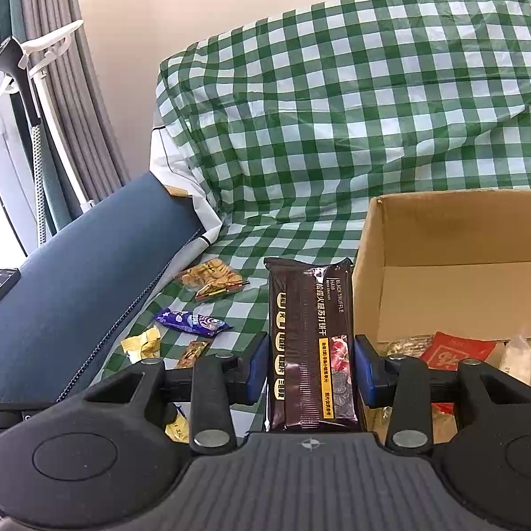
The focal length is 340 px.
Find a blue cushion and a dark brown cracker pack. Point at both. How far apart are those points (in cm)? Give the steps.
Blue cushion: at (72, 276), depth ≈ 37.1 cm
Dark brown cracker pack: at (310, 342), depth ≈ 11.5 cm
Offset in the image plane ≈ 32.1 cm
Depth offset = 37.1 - 11.5 = 25.6 cm
Total distance = sqrt(offset in the image plane^2 + depth offset^2) = sqrt(32.1^2 + 25.6^2) = 41.1 cm
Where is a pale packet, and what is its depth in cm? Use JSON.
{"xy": [516, 354], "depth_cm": 23.0}
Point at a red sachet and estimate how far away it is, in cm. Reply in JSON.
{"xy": [456, 349], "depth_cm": 25.1}
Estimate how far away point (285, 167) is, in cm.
62.6
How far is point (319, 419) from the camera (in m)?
0.096
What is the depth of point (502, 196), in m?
0.334
